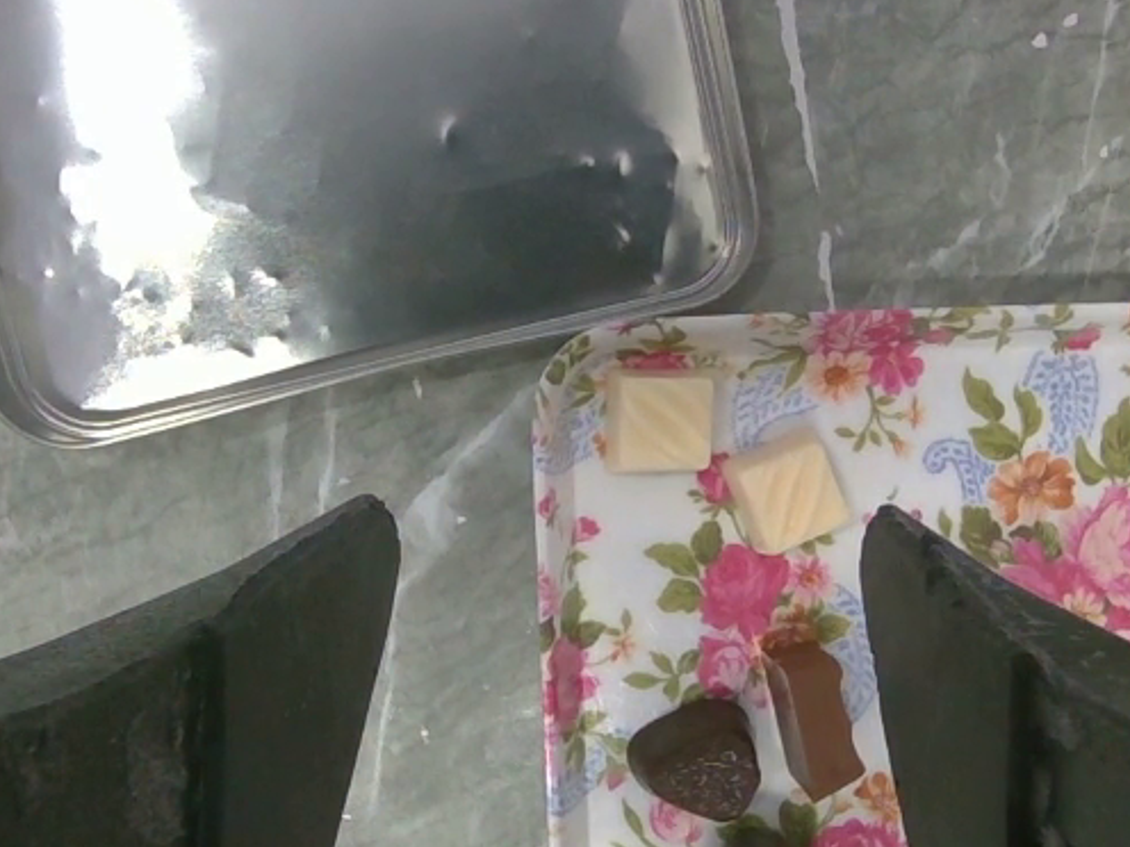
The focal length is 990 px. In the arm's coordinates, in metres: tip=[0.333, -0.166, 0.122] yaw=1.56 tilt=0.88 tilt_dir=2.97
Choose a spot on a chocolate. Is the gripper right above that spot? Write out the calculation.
Chocolate: pixel (691, 750)
Going straight down, the gripper lands at: (565, 460)
Offset right in the picture: about 0.032 m
Offset up in the picture: about -0.074 m
Picture right, in the arm's axes = (cos(yaw), sin(yaw)) = (cos(1.56), sin(1.56)) = (0.011, 1.000)
Picture up, in the arm's axes = (-sin(yaw), cos(yaw)) = (-1.000, 0.011)
Move = offset right * picture right + offset up * picture up = 0.032 * (0.011, 1.000) + (-0.074) * (-1.000, 0.011) = (0.074, 0.031) m
Target = tip + move = (0.333, -0.166) + (0.074, 0.031) = (0.407, -0.135) m
Distance to move = sqrt(0.074^2 + 0.031^2) = 0.080 m
Lined up (within 0.02 m)? 0.080 >= 0.02, so no
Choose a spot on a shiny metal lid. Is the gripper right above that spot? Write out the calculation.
Shiny metal lid: pixel (322, 87)
Going straight down, the gripper lands at: (565, 460)
Offset right in the picture: about -0.061 m
Offset up in the picture: about 0.091 m
Picture right, in the arm's axes = (cos(yaw), sin(yaw)) = (cos(1.56), sin(1.56)) = (0.011, 1.000)
Picture up, in the arm's axes = (-sin(yaw), cos(yaw)) = (-1.000, 0.011)
Move = offset right * picture right + offset up * picture up = -0.061 * (0.011, 1.000) + 0.091 * (-1.000, 0.011) = (-0.092, -0.060) m
Target = tip + move = (0.333, -0.166) + (-0.092, -0.060) = (0.241, -0.226) m
Distance to move = sqrt((-0.092)^2 + (-0.060)^2) = 0.110 m
Lined up (within 0.02 m)? 0.110 >= 0.02, so no
